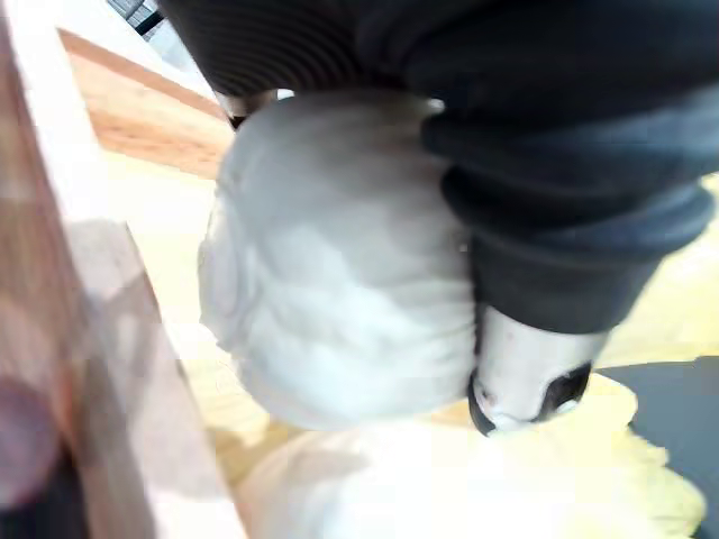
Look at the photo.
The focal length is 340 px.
Along the camera's viewing axis, the spot at 396,81 is eight centimetres out.
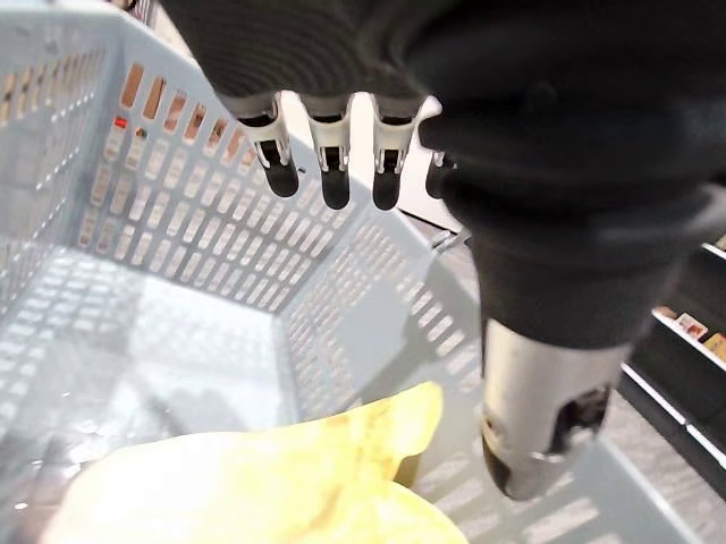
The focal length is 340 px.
Along the camera's viewing axis, the spot at 471,462 is seventeen centimetres out.
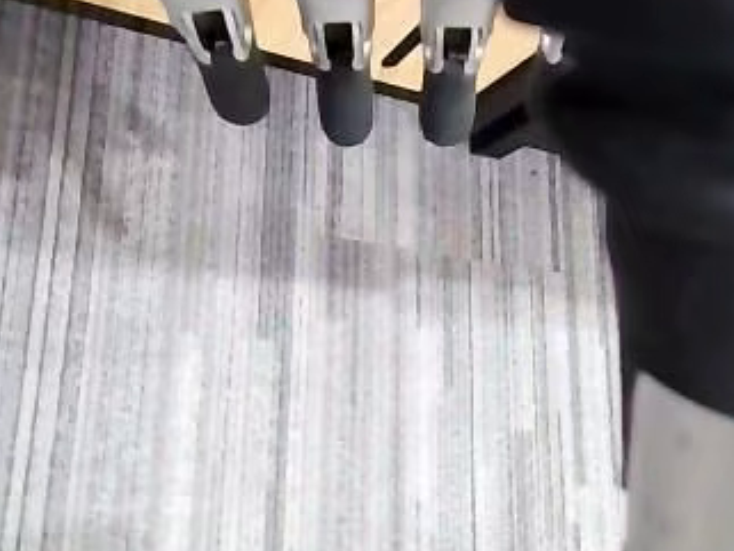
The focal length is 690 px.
Along the camera's viewing axis, the spot at 46,474 is sixty-one centimetres out.
